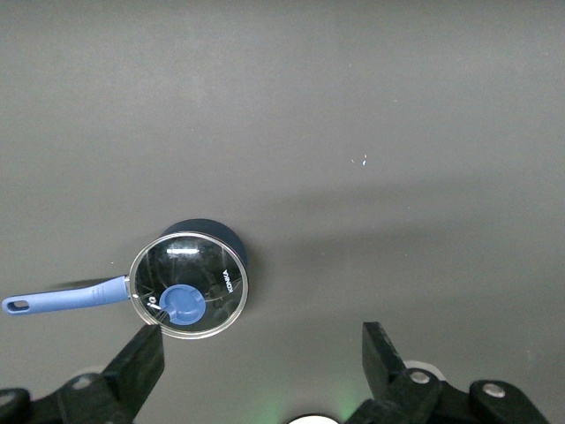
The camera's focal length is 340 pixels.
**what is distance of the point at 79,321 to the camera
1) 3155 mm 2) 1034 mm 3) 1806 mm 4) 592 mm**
4)

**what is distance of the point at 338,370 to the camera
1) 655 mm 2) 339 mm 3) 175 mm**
1)

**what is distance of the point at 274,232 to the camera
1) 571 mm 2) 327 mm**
1)

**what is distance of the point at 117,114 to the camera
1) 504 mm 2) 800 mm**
1)

